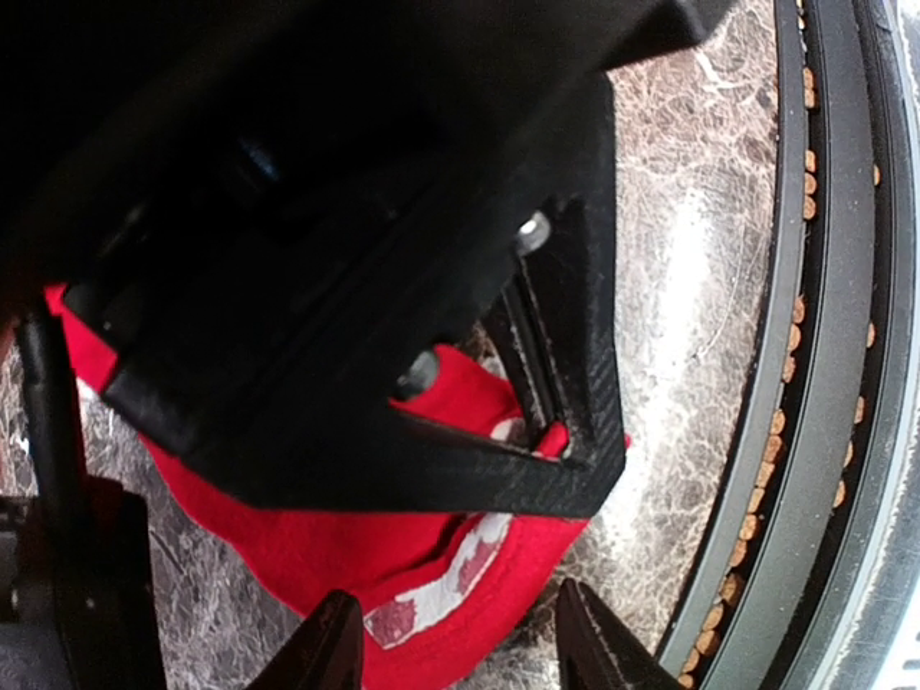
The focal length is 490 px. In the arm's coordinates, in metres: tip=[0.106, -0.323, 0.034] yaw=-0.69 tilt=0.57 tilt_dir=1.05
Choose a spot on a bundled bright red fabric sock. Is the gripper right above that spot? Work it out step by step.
Bundled bright red fabric sock: at (442, 585)
Going straight down, the gripper lands at: (459, 601)
Offset right in the picture ≈ -0.004 m
Offset up in the picture ≈ 0.002 m
Picture right, in the arm's axes = (cos(yaw), sin(yaw)) = (cos(-0.69), sin(-0.69)) = (0.771, -0.637)
Picture up, in the arm's axes = (-sin(yaw), cos(yaw)) = (0.637, 0.771)
Move = offset right × picture right + offset up × picture up = -0.004 × (0.771, -0.637) + 0.002 × (0.637, 0.771) = (-0.002, 0.004) m
New position = tip + move = (0.106, -0.323) + (-0.002, 0.004) = (0.104, -0.319) m
Length of the move = √((-0.002)² + 0.004²) = 0.004 m
Lined up (within 0.02 m)? 0.004 < 0.02, so yes
